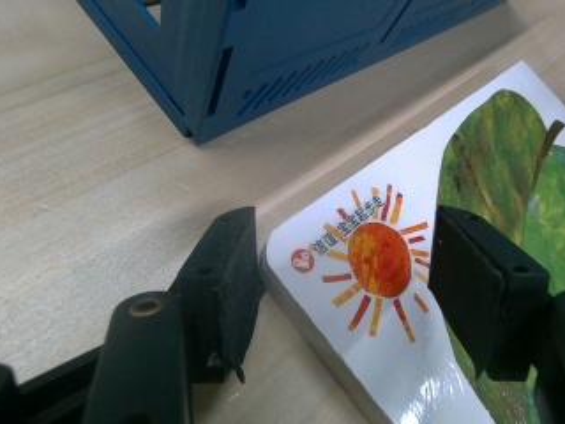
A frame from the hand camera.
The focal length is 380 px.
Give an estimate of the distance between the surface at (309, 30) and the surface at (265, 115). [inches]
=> 1.5 in.
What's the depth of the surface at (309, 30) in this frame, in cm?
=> 10.5 cm.
